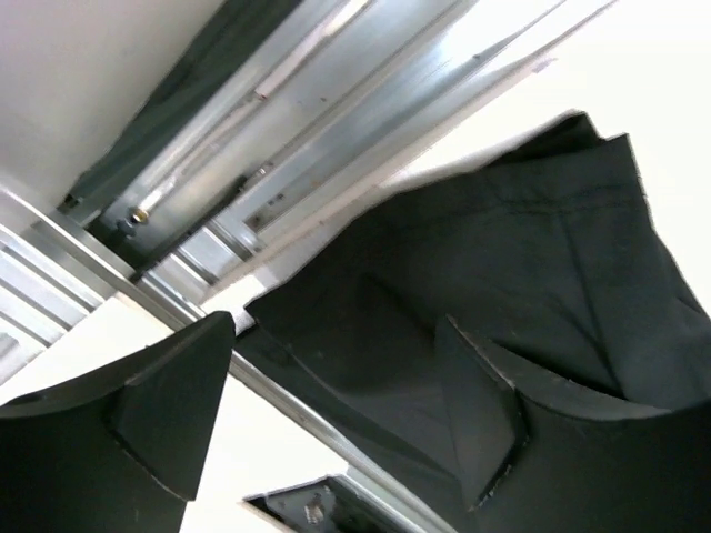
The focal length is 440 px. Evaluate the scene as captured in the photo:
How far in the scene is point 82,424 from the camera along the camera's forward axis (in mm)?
68

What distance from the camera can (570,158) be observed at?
0.149 m

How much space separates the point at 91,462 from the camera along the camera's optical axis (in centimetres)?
7.1

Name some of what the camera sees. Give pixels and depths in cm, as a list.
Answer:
- hems (578, 146): 14.7 cm

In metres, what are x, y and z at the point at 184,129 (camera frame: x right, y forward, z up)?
(-0.082, 0.219, 0.071)

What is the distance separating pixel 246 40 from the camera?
18.8cm

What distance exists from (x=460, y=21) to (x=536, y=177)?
6.1 cm

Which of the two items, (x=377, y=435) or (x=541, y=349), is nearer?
(x=541, y=349)

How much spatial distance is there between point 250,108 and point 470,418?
0.170m

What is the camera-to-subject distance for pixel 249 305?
215 mm

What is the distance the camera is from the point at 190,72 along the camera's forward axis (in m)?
0.200

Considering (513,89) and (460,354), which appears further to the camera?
(513,89)

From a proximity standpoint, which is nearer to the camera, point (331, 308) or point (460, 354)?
point (460, 354)

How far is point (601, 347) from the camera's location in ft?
0.636

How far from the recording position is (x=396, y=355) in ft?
0.714

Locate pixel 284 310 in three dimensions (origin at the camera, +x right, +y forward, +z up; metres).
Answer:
(-0.030, 0.214, -0.019)

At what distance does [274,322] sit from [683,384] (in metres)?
0.191
